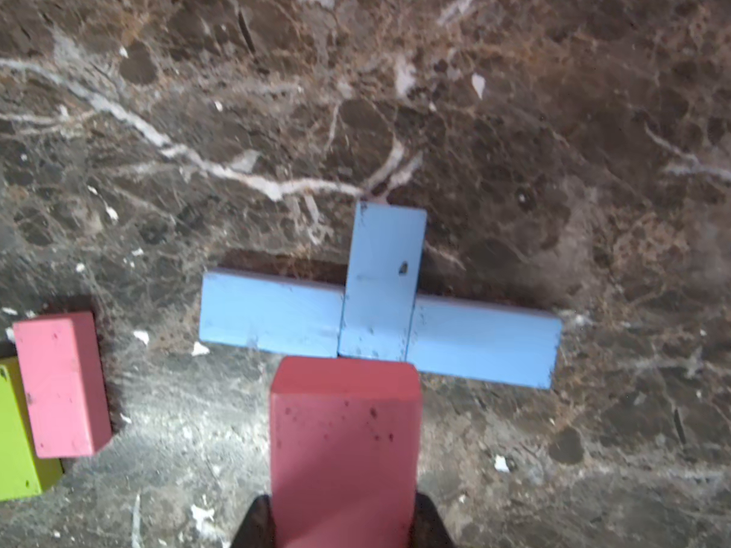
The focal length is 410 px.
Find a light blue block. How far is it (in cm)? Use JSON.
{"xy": [386, 228], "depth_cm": 16.3}
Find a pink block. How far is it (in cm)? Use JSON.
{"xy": [56, 343], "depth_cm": 17.9}
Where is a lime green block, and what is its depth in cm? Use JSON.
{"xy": [17, 474], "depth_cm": 18.8}
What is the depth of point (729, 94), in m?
0.161
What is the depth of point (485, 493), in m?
0.190
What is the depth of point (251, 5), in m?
0.168
